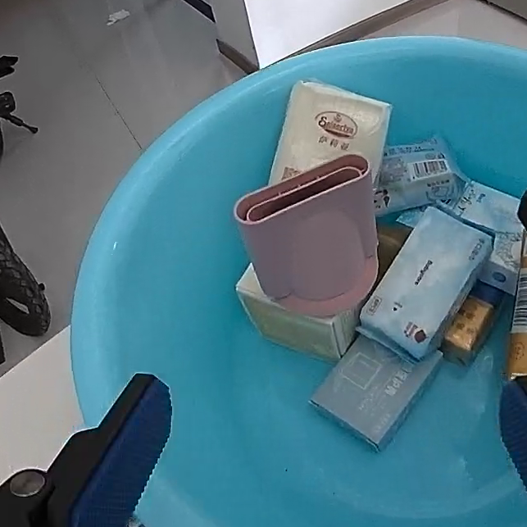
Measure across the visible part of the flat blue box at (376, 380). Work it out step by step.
Real size ≈ 4.6 cm
Opposite edges: (342, 357), (412, 405)
Size in pixels = √((412 − 342)² + (405 − 357)²) = 85 px
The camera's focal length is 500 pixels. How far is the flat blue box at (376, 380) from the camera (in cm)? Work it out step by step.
Distance from the camera = focal length × real size ÷ size in pixels = 500 × 4.6 ÷ 85 = 27.1 cm
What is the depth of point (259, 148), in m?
0.28
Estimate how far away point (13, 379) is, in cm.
30.8
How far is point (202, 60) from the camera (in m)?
1.75
